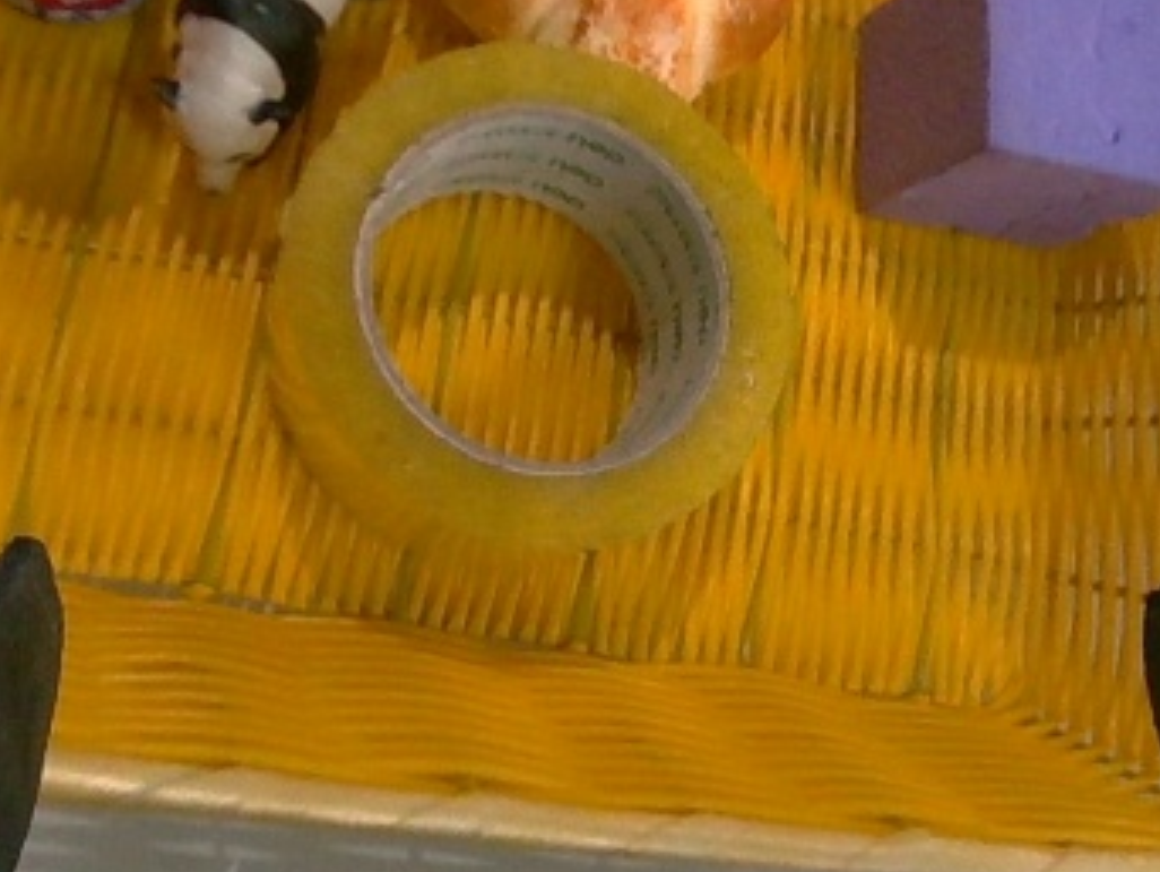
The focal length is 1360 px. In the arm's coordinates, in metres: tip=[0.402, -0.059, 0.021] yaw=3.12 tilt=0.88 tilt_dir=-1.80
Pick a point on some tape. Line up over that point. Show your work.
Tape: at (537, 300)
Spot straight below the gripper: (276, 706)
Offset right in the image ≈ 0.064 m
Offset up in the image ≈ 0.100 m
Image right, in the arm's axes = (cos(yaw), sin(yaw)) = (cos(3.12), sin(3.12)) = (-1.000, 0.022)
Image up, in the arm's axes = (-sin(yaw), cos(yaw)) = (-0.022, -1.000)
Move = offset right · image right + offset up · image up = 0.064 · (-1.000, 0.022) + 0.100 · (-0.022, -1.000) = (-0.066, -0.099) m
New position = tip + move = (0.402, -0.059) + (-0.066, -0.099) = (0.336, -0.158) m
Distance to move = √((-0.066)² + (-0.099)²) = 0.119 m
Already lined up (within 0.02 m)? 0.119 ≥ 0.02, so no
